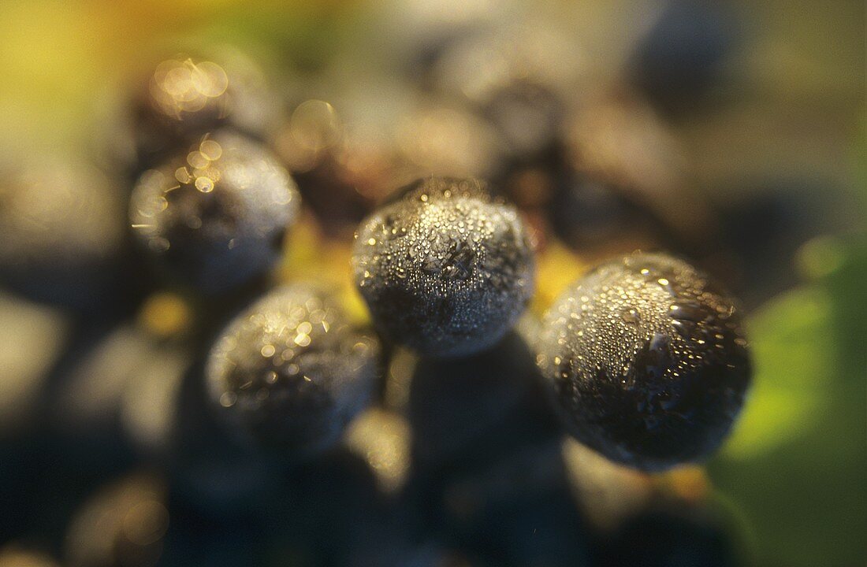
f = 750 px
The distance from the camera to the dark purple grape seen at (646, 361) is 5 cm.
